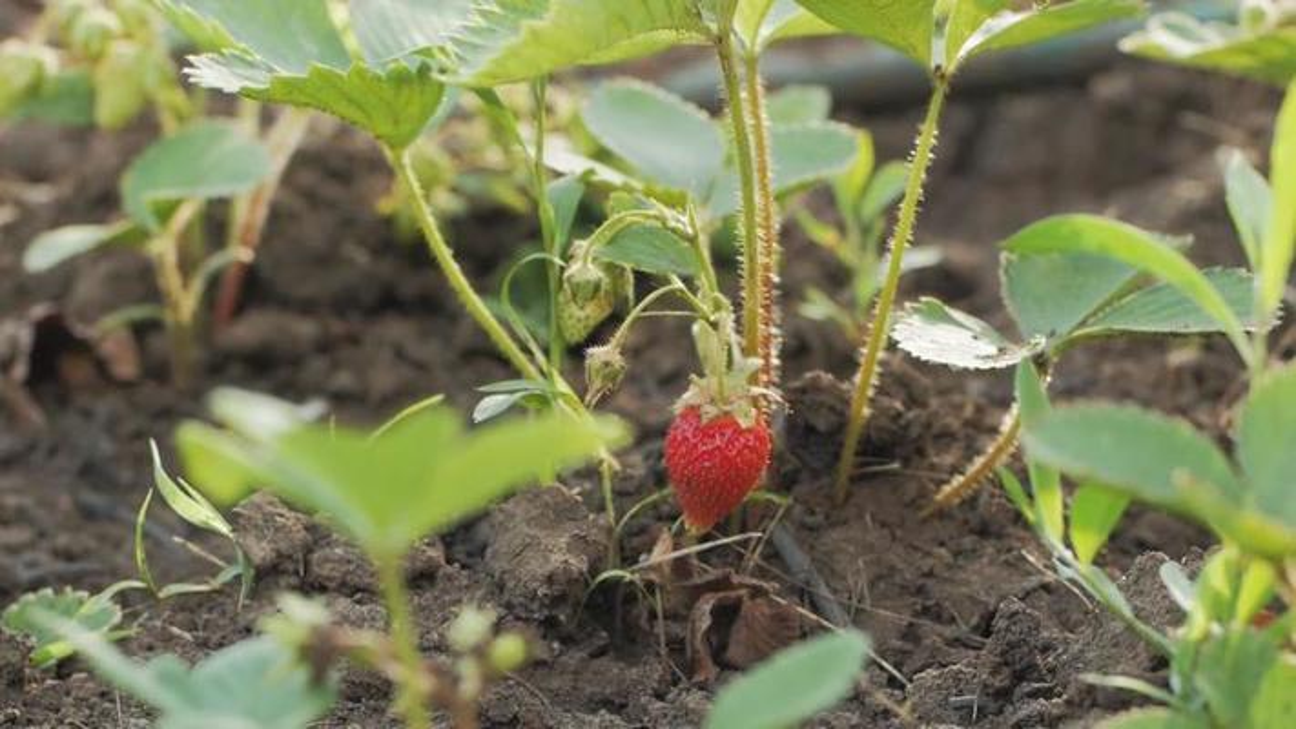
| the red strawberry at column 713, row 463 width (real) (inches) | 0.9 |
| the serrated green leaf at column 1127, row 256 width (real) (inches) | 1.1 |
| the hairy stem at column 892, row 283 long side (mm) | 106 |
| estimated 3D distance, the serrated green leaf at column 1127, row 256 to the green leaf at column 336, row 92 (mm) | 203 |
